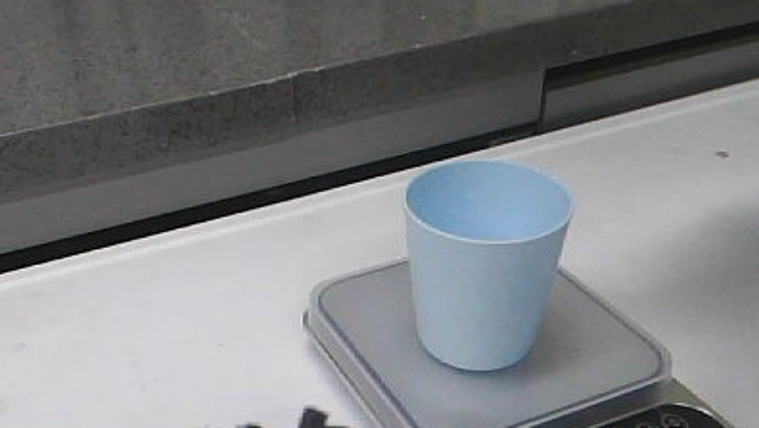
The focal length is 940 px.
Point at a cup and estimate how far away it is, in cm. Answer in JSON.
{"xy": [487, 219], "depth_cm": 46.1}
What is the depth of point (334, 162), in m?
0.692
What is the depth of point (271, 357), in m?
0.533
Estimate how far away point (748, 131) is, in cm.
73.2
